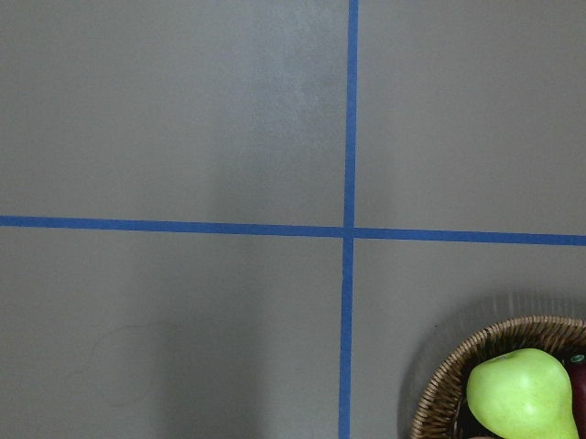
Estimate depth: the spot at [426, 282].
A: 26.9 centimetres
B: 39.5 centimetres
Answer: B
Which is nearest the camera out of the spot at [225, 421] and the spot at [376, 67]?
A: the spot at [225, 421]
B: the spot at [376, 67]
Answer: A
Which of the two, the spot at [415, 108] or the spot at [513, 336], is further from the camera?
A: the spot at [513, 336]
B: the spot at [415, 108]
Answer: B
